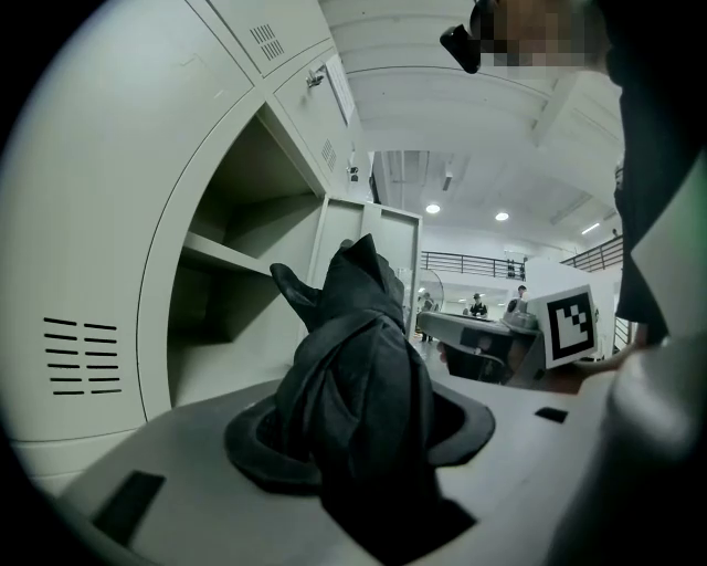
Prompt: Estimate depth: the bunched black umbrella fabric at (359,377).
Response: 7.1 cm

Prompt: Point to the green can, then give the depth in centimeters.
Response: I'd need a view that shows the green can, and this one doesn't.

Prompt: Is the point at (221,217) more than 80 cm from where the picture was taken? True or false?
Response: false

